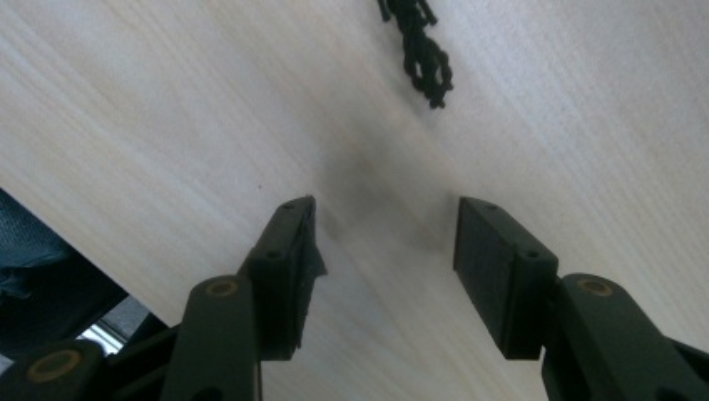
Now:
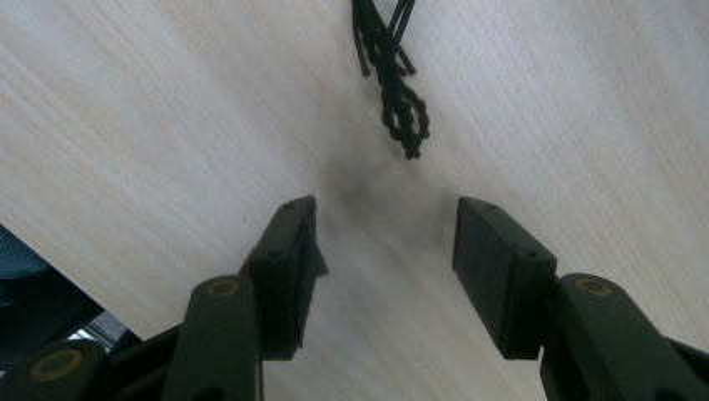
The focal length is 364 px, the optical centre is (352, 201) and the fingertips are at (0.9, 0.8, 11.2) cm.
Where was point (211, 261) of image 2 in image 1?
[220, 248]
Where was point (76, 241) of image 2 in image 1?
[89, 215]
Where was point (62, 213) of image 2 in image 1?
[75, 186]
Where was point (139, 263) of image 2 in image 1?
[158, 241]
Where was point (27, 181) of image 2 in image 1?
[39, 153]
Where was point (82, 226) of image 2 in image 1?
[97, 201]
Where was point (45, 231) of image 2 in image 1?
[59, 205]
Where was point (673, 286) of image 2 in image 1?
out of view
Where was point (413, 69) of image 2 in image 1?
[434, 18]
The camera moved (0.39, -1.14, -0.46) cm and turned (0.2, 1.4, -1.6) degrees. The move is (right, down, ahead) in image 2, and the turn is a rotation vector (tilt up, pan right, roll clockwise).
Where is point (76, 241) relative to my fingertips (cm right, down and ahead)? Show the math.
Same point in image 1: (89, 215)
Lens distortion: small
With the camera's turn undone = (89, 215) rotated by (-0.2, -1.4, 1.6) degrees = (75, 209)
Disparity in y = 209 - 241 = -32 px
Pixels from centre = 209 - 201 = 8 px
Depth = (focal length × move down - pixels from centre × move ahead) / disparity = (364 × (-1.14) - 8 × (-0.46)) / (-32) = (-414.96 - (-3.68)) / (-32) = -411.28 / (-32) = 12.9 cm
Right of the camera = (x - centre x) × depth / focal length = (76 - 352) × 12.9 / 364 = -9.8 cm
Down from the camera = (y - centre y) × depth / focal length = (241 - 201) × 12.9 / 364 = 1.4 cm
Offset = (right, down, depth) - fingertips = (-9.8, 1.4, 12.9) - (0.9, 0.8, 11.2) = (-10.7, 0.6, 1.7) cm
Between the fingers? no
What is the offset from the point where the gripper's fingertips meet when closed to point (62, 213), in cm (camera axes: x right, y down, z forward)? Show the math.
Same point in image 1: (75, 186)
Lens distortion: small
With the camera's turn undone = (75, 186) rotated by (-0.2, -1.4, 1.6) degrees = (61, 179)
Disparity in y = 179 - 213 = -34 px
Pixels from centre = 179 - 201 = -22 px
Depth = (focal length × move down - pixels from centre × move ahead) / disparity = (364 × (-1.14) - (-22) × (-0.46)) / (-34) = (-414.96 - 10.12) / (-34) = -425.08 / (-34) = 12.5 cm
Right of the camera = (x - centre x) × depth / focal length = (62 - 352) × 12.5 / 364 = -10.0 cm
Down from the camera = (y - centre y) × depth / focal length = (213 - 201) × 12.5 / 364 = 0.4 cm
Offset = (right, down, depth) - fingertips = (-10.0, 0.4, 12.5) - (0.9, 0.8, 11.2) = (-10.9, -0.4, 1.3) cm
Between the fingers? no
